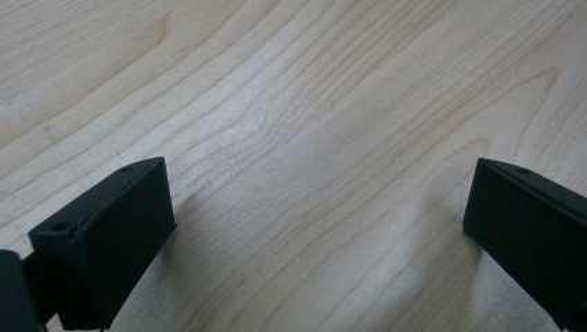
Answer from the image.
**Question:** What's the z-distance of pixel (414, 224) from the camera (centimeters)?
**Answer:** 9.7cm.

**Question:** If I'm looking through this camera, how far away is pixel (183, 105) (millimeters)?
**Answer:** 116mm.

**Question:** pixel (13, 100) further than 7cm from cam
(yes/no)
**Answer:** Yes.

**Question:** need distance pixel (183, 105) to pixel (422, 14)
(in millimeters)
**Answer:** 113mm.

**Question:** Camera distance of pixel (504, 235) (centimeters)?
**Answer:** 7.3cm.

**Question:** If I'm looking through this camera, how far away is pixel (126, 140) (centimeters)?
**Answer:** 11.0cm.

